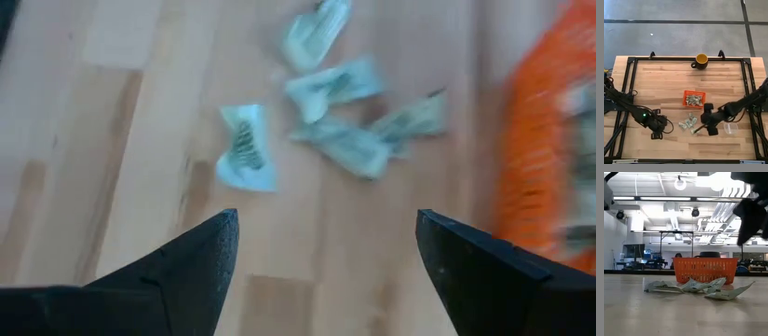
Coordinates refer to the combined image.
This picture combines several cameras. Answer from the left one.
Q: Horizontal and vertical move so the jaws point at the bin near 539,159? Round it. Reply in plain English.
A: 11 cm right and 1 cm up to line up with the bin near 539,159.
Q: What's the depth of the bin near 539,159 in this frame? Round it. Reply in plain English.
A: The depth is 15 cm.
